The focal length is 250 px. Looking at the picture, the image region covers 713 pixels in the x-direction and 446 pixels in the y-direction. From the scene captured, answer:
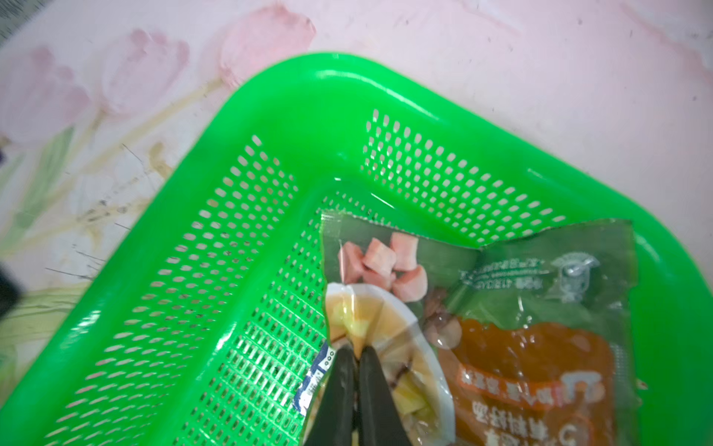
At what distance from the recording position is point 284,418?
18.9 centimetres

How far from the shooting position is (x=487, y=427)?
0.293 feet

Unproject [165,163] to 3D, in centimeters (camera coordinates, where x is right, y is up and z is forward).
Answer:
(-18.2, 4.9, 24.1)

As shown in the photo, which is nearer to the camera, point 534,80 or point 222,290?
point 222,290

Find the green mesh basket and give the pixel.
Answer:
(308, 89)

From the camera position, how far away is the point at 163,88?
0.844ft

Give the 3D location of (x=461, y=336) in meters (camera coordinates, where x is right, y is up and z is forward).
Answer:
(0.043, -0.044, 0.099)

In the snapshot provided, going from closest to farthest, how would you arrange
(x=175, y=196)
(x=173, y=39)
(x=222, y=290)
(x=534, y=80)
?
(x=175, y=196) → (x=222, y=290) → (x=534, y=80) → (x=173, y=39)

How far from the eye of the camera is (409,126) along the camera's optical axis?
0.151 meters

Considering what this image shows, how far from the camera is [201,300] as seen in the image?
17.4cm

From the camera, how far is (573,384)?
3.06 inches

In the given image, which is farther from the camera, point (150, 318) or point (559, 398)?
point (150, 318)

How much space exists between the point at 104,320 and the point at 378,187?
0.185 metres

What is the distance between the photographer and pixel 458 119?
0.452ft

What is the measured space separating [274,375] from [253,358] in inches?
0.85

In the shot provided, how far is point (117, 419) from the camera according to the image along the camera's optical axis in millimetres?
157

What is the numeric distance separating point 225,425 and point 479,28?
40.3cm

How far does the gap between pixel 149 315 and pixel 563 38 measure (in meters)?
0.410
